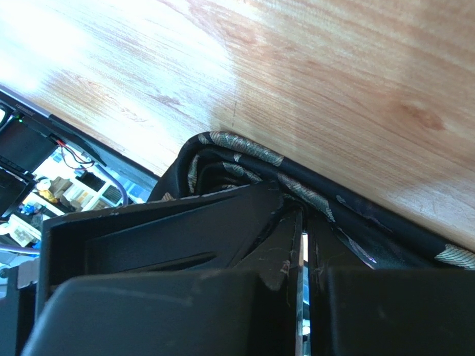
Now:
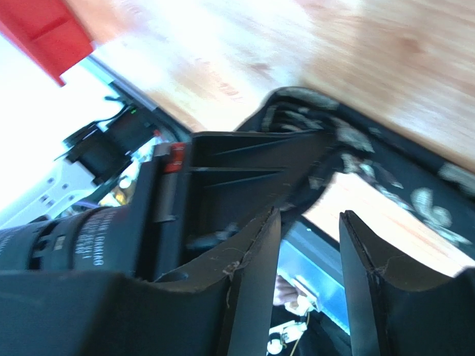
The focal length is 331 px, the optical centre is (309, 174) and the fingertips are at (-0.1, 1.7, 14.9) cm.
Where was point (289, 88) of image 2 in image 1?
[217, 134]
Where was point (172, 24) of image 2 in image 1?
[19, 30]
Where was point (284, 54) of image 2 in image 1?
[197, 92]
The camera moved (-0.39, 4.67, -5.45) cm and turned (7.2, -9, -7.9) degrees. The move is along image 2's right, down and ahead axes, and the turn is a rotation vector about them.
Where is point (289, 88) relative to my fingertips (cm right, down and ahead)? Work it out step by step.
Same point in image 1: (217, 134)
Lens distortion: small
Corrected for the turn = (217, 134) rotated by (-7.2, 9, 7.9) degrees = (275, 168)
Parallax in y = 168 - 88 = 80 px
Pixels from centre = 168 - 174 = -6 px
Depth = (focal length · move down - pixels from centre · move ahead) / parallax = (331 · 4.67 - (-6) · (-5.45)) / 80 = (1545.77 - 32.7) / 80 = 1513.07 / 80 = 18.9 cm
Right of the camera = (x - centre x) · depth / focal length = (289 - 309) · 18.9 / 331 = -1.1 cm
Down from the camera = (y - centre y) · depth / focal length = (88 - 174) · 18.9 / 331 = -4.9 cm
Offset = (right, down, depth) - fingertips = (-1.1, -4.9, 18.9) - (-0.1, 1.7, 14.9) = (-1.0, -6.6, 4.0) cm
Between the fingers? no
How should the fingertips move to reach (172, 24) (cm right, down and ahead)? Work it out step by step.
Same point in image 1: (19, 30)
Lens distortion: small
Corrected for the turn = (19, 30) rotated by (-7.2, 9, 7.9) degrees = (127, 60)
Parallax in x = 127 - 172 = -45 px
Pixels from centre = 127 - 309 = -182 px
Depth = (focal length · move right - pixels from centre · move ahead) / parallax = (331 · (-0.39) - (-182) · (-5.45)) / (-45) = (-129.09 - 991.9) / (-45) = -1120.99 / (-45) = 24.9 cm
Right of the camera = (x - centre x) · depth / focal length = (172 - 309) · 24.9 / 331 = -10.3 cm
Down from the camera = (y - centre y) · depth / focal length = (24 - 174) · 24.9 / 331 = -11.3 cm
Offset = (right, down, depth) - fingertips = (-10.3, -11.3, 24.9) - (-0.1, 1.7, 14.9) = (-10.2, -13.0, 10.0) cm
Between the fingers? no
